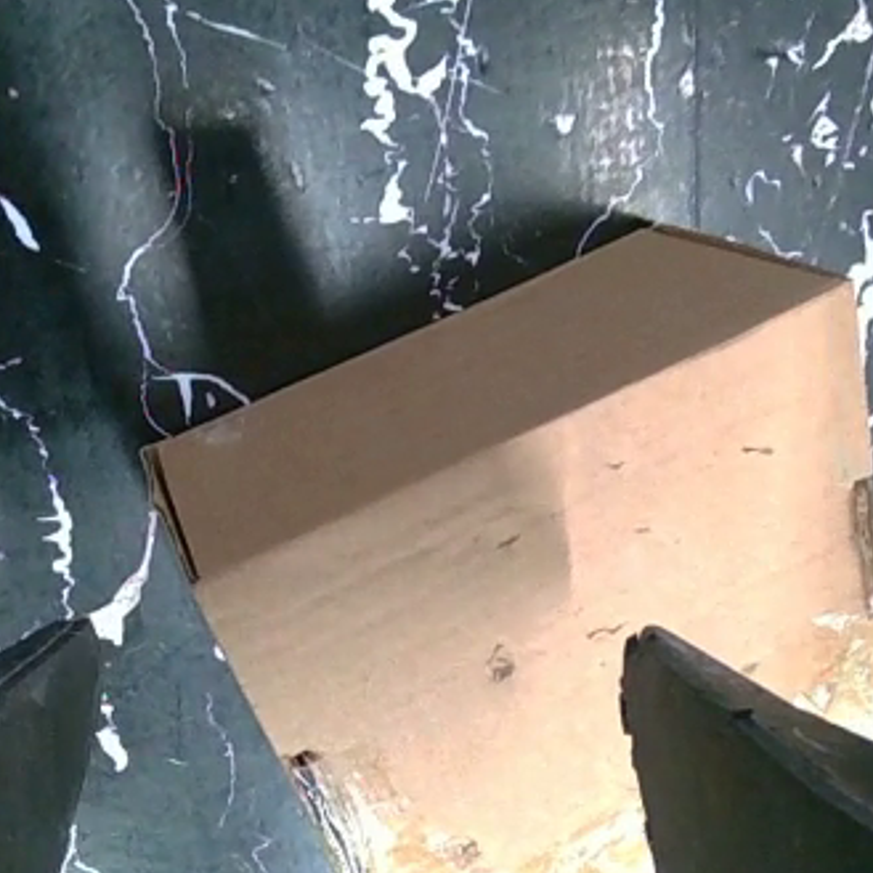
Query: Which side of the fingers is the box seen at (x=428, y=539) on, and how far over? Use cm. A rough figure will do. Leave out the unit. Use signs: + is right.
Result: 1
